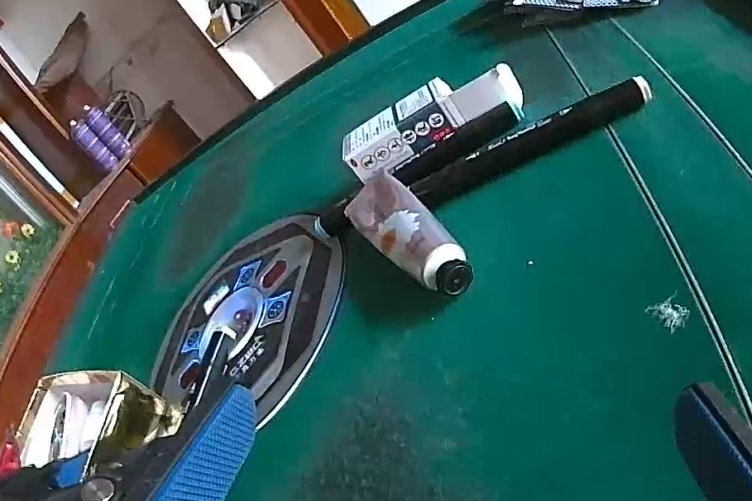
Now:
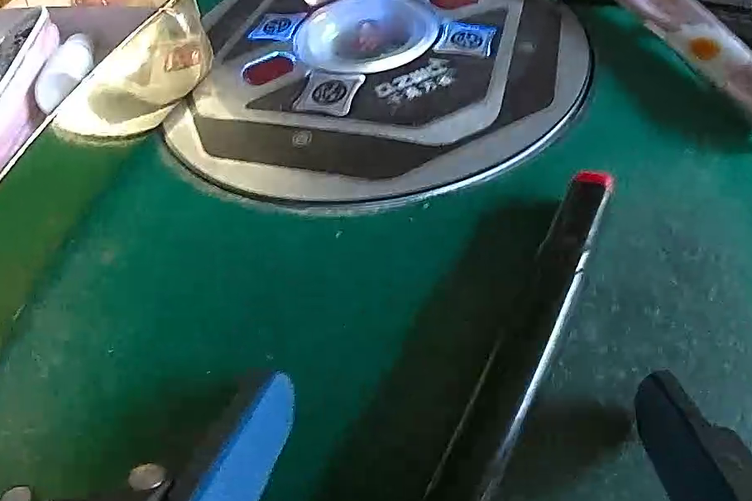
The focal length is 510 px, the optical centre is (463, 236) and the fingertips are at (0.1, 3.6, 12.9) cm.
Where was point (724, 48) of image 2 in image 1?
[398, 231]
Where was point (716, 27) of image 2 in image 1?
[400, 210]
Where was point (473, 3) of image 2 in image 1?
[282, 272]
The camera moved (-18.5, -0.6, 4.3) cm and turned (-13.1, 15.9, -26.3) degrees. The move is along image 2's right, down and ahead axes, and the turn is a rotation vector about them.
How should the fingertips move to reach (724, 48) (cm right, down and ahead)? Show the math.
Same point in image 1: (398, 231)
Lens distortion: too large to triangulate
Depth ≈ 17.9 cm
Right of the camera ≈ 10.7 cm
Down from the camera ≈ -7.7 cm
Offset = (right, down, depth) − fingertips = (10.7, -7.7, 17.9) − (0.1, 3.6, 12.9) = (10.6, -11.3, 5.0) cm
Between the fingers? no
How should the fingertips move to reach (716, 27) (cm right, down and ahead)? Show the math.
Same point in image 1: (400, 210)
Lens distortion: too large to triangulate
Depth ≈ 18.8 cm
Right of the camera ≈ 10.9 cm
Down from the camera ≈ -9.1 cm
Offset = (right, down, depth) − fingertips = (10.9, -9.1, 18.8) − (0.1, 3.6, 12.9) = (10.8, -12.7, 5.9) cm
Between the fingers? no
